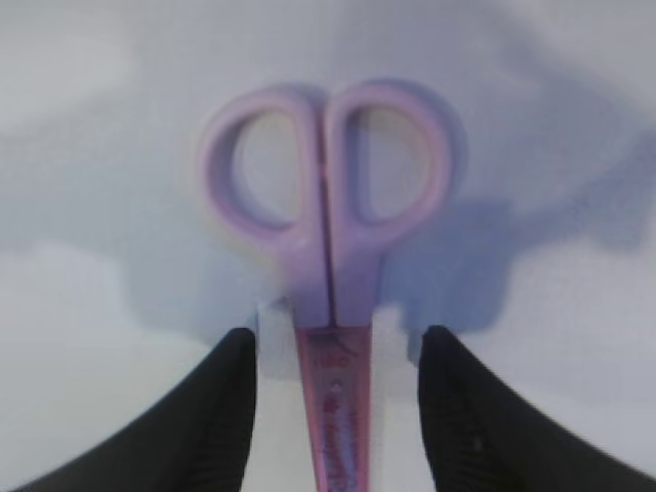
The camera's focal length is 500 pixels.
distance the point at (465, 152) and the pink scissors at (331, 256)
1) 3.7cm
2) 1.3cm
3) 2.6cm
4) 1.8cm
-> 1) 3.7cm
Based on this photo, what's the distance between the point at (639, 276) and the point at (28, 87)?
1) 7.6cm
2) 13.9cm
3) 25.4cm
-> 2) 13.9cm
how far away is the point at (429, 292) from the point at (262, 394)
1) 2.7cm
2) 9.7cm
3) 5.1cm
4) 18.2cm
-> 3) 5.1cm
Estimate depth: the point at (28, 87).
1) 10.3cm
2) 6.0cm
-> 1) 10.3cm
